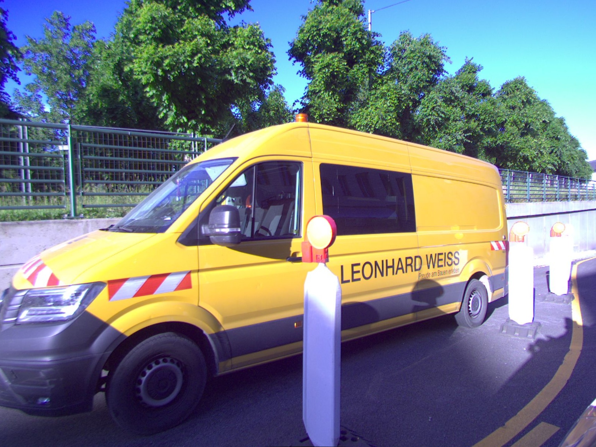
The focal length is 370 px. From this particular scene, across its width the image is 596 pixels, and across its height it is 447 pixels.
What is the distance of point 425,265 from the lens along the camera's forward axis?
4569 mm

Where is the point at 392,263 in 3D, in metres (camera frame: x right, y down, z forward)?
(1.09, 0.44, 4.20)

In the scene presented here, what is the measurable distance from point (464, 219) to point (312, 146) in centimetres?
276

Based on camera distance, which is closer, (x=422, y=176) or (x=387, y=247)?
(x=387, y=247)

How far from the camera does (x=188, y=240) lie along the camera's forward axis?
2.83 m

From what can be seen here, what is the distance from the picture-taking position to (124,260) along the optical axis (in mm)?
2580

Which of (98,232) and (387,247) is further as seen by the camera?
(387,247)

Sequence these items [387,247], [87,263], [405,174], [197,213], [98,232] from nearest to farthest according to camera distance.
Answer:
[87,263], [197,213], [98,232], [387,247], [405,174]

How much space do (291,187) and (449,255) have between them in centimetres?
251

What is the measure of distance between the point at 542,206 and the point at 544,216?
727 mm

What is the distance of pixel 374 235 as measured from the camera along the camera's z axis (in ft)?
13.2

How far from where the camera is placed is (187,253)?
9.33 ft

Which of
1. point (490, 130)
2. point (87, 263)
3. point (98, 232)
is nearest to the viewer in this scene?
point (87, 263)

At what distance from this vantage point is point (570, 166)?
44.5 m

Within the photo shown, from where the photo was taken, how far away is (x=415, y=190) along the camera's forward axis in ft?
14.6

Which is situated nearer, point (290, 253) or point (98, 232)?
point (290, 253)

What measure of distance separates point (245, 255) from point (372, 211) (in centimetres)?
210

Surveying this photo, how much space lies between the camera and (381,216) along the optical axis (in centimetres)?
452

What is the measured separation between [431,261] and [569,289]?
468 centimetres

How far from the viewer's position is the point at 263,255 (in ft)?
10.4

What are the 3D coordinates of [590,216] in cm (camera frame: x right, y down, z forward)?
(1679, -38, 2081)

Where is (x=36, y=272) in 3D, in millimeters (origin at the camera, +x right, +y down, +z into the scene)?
(-1868, 338, 2694)

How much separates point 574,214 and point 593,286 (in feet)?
40.9
